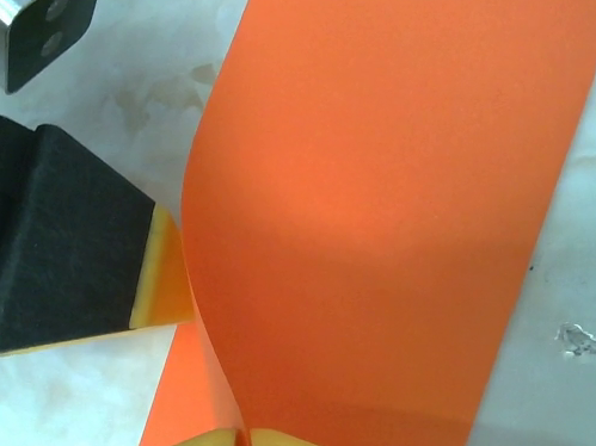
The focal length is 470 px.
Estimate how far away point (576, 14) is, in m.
0.120
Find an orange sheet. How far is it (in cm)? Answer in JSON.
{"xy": [373, 197], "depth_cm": 13.6}
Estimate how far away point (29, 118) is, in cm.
21.1
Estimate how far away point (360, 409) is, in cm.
13.1
